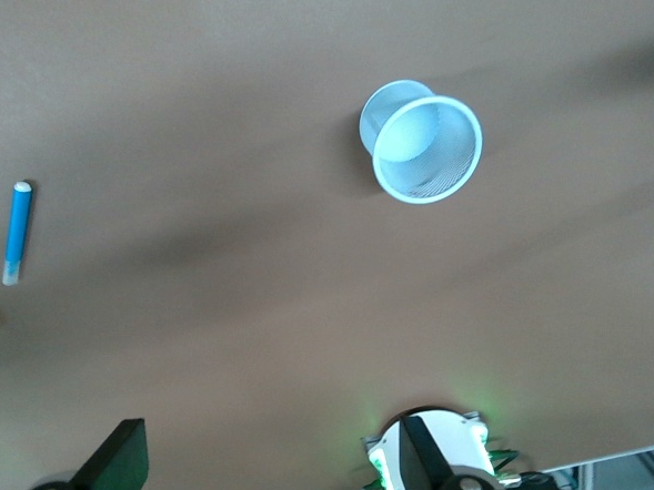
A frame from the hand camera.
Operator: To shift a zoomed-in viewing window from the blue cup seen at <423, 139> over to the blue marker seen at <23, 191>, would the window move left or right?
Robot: left
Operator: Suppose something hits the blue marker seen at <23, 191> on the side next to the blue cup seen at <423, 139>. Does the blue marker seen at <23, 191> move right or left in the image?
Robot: left
